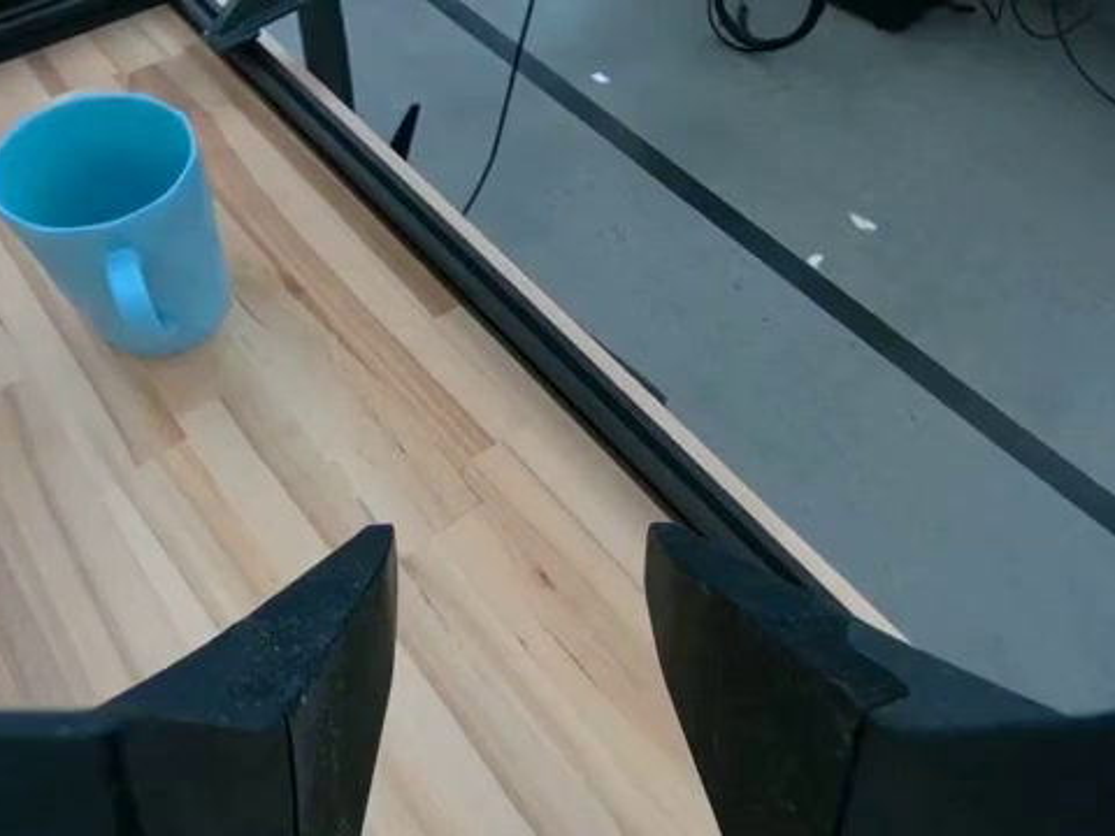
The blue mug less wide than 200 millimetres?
yes
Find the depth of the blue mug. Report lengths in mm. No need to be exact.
369
